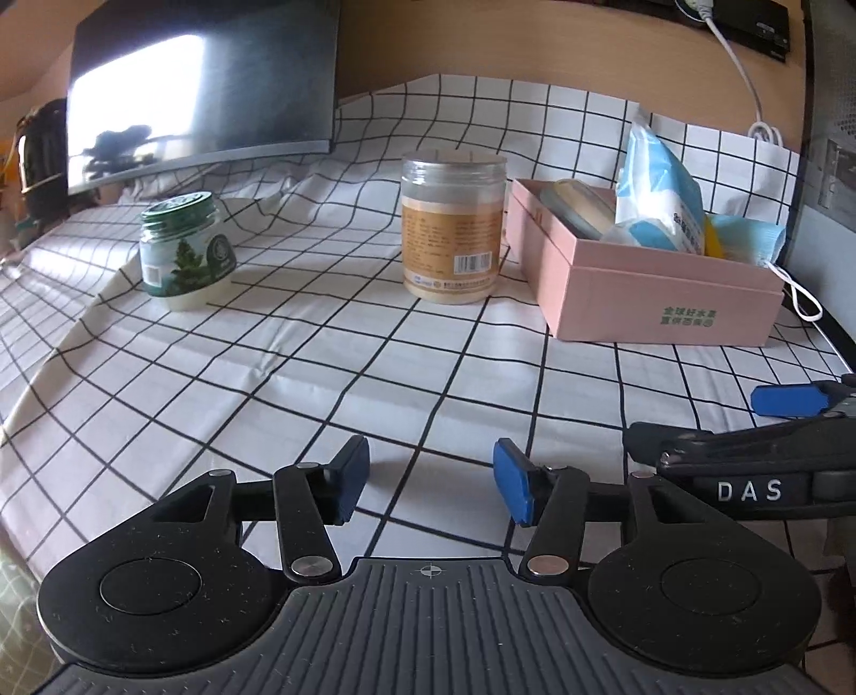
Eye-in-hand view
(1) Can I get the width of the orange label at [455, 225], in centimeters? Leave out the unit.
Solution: 7.2
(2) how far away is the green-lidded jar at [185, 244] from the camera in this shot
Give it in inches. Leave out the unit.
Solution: 10.6
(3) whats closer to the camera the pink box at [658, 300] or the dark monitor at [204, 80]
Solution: pink box
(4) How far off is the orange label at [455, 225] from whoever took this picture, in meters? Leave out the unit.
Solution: 0.265
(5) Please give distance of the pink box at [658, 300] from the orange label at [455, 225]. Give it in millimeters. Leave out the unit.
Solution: 147
